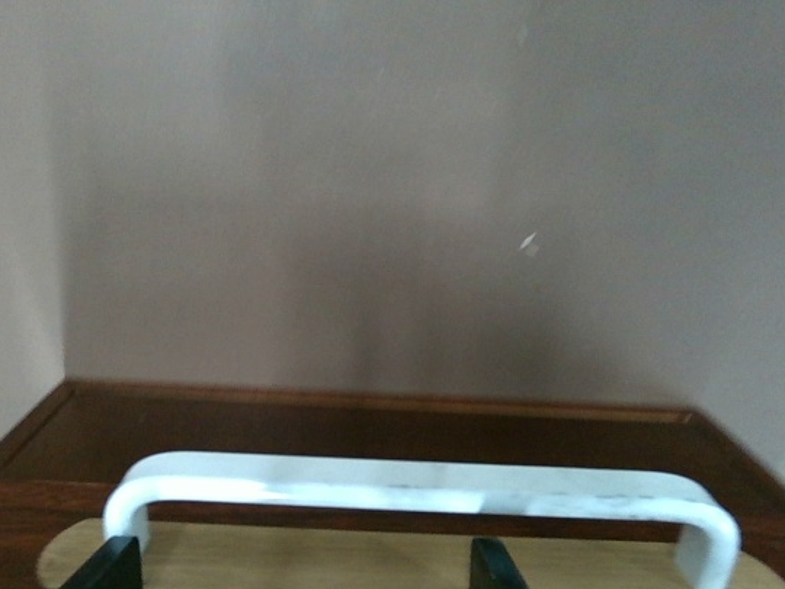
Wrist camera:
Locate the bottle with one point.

No bottle in view

Determine the left-right offset of the white handle seen at <422, 487> from the fingertips. In meters, please. A rough figure will do.

0.03 metres to the right

